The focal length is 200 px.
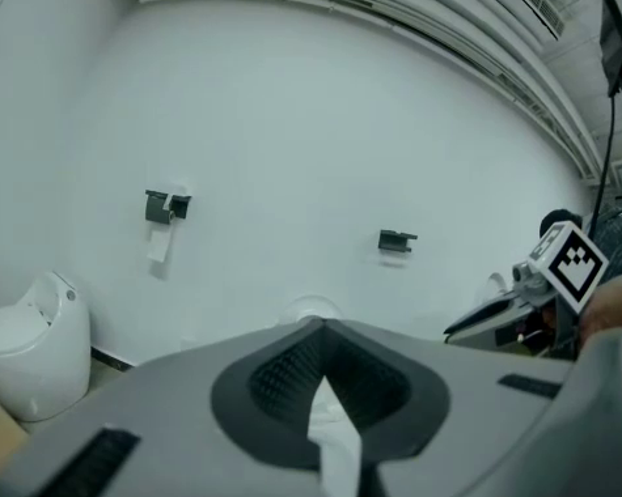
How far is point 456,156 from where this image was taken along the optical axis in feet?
3.352

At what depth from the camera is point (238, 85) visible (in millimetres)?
814

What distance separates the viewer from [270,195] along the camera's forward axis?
2.984 ft

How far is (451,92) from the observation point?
0.974 m

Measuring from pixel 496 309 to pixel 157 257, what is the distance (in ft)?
3.723

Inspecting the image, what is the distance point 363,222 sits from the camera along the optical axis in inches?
38.70

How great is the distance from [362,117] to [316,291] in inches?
38.18

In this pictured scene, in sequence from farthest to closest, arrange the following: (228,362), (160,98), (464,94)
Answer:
(464,94)
(160,98)
(228,362)

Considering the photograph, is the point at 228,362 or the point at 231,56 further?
the point at 231,56

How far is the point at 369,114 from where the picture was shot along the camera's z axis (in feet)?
3.020

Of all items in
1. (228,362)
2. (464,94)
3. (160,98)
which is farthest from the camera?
(464,94)

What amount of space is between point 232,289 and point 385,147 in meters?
1.097

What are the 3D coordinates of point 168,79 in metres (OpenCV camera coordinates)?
(-0.841, -0.925, 0.750)

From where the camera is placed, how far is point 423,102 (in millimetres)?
954

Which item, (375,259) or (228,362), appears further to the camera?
(375,259)

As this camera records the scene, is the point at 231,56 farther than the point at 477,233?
No

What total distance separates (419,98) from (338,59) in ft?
1.908

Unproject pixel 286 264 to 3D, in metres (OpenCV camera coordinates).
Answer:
(-0.120, 0.080, 0.954)

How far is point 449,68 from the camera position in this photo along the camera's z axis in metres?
0.955

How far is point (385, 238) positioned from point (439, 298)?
1.867ft

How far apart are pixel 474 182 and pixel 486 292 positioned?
771mm

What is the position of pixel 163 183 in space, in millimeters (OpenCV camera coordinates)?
(-744, -302, 834)

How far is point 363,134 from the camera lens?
3.048ft
